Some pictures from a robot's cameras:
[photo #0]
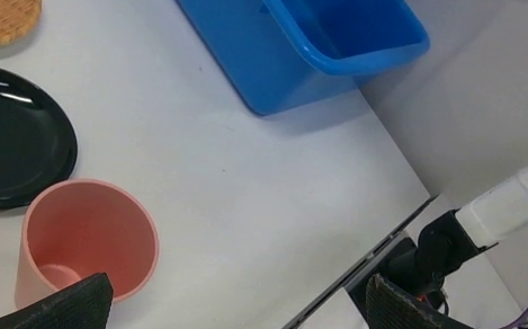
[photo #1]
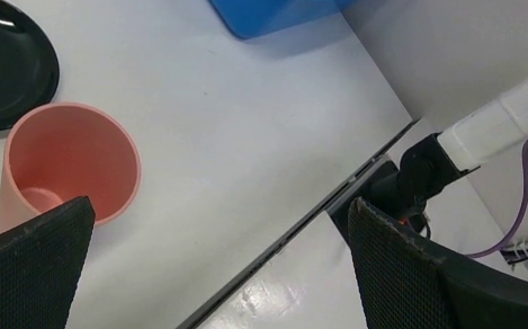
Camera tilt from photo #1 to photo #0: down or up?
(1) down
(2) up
2
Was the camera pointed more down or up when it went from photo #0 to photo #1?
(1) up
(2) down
2
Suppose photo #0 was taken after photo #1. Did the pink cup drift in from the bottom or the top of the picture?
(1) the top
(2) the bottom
1
